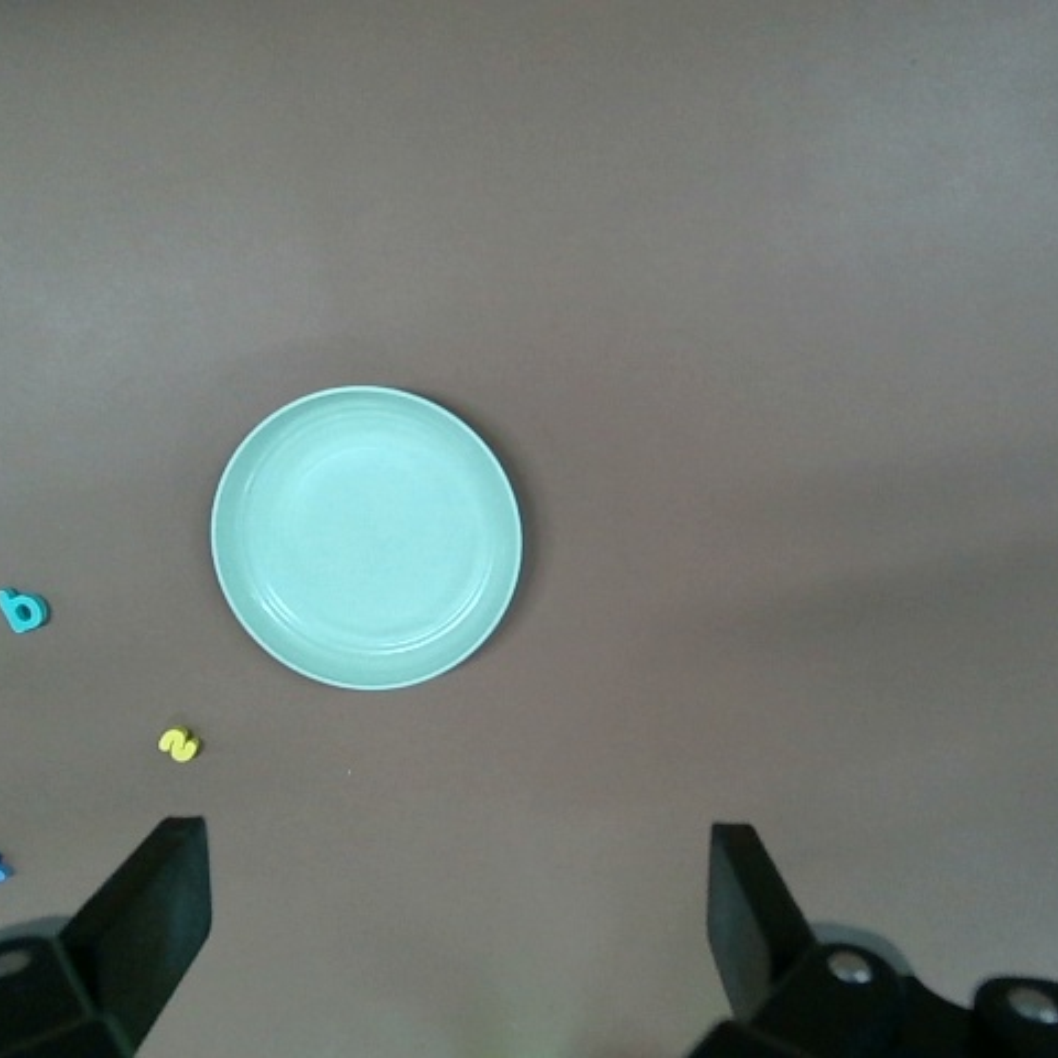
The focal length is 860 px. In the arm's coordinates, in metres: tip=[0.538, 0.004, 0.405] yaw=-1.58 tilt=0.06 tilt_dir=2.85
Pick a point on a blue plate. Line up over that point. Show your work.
Blue plate: at (364, 530)
Spot straight below the gripper: (510, 520)
Error right in the picture ≈ -0.097 m
Error up in the picture ≈ -0.008 m
Picture right, in the arm's axes = (cos(yaw), sin(yaw)) = (cos(-1.58), sin(-1.58)) = (-0.009, -1.000)
Picture up, in the arm's axes = (-sin(yaw), cos(yaw)) = (1.000, -0.009)
Move = error right × picture right + error up × picture up = -0.097 × (-0.009, -1.000) + (-0.008) × (1.000, -0.009) = (-0.007, 0.097) m
Target = tip + move = (0.538, 0.004) + (-0.007, 0.097) = (0.531, 0.101) m
Distance to move = √((-0.007)² + 0.097²) = 0.097 m
Lined up before moving (within 0.02 m)? 0.097 ≥ 0.02, so no
